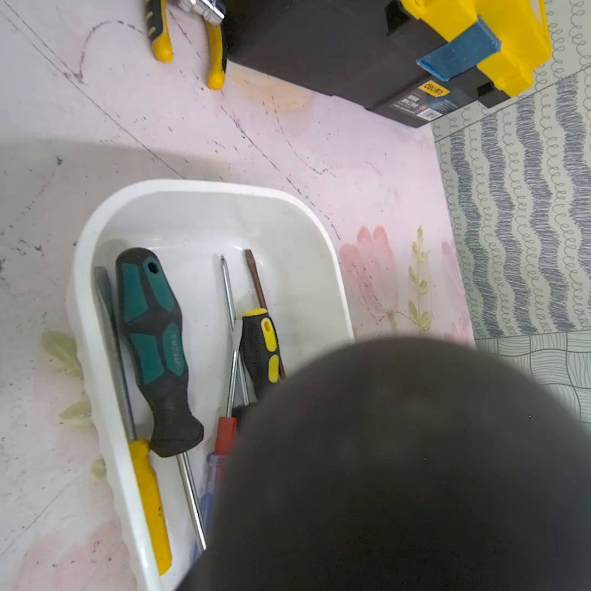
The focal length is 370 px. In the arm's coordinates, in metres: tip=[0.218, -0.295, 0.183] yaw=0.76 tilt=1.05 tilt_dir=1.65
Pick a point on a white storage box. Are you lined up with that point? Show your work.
White storage box: at (190, 189)
Going straight down, the gripper lands at: (113, 473)
Error right in the image ≈ -0.006 m, after correcting for the viewing angle (in raw pixels, the point is right of the landing spot)
Error up in the image ≈ 0.134 m
Image right, in the arm's axes = (cos(yaw), sin(yaw)) = (cos(0.76), sin(0.76)) = (0.725, 0.689)
Image up, in the arm's axes = (-sin(yaw), cos(yaw)) = (-0.689, 0.725)
Move = error right × image right + error up × image up = -0.006 × (0.725, 0.689) + 0.134 × (-0.689, 0.725) = (-0.097, 0.093) m
Goal = tip + move = (0.218, -0.295) + (-0.097, 0.093) = (0.121, -0.202) m
Distance to move = √((-0.097)² + 0.093²) = 0.134 m
Lined up (within 0.02 m)? 0.134 ≥ 0.02, so no
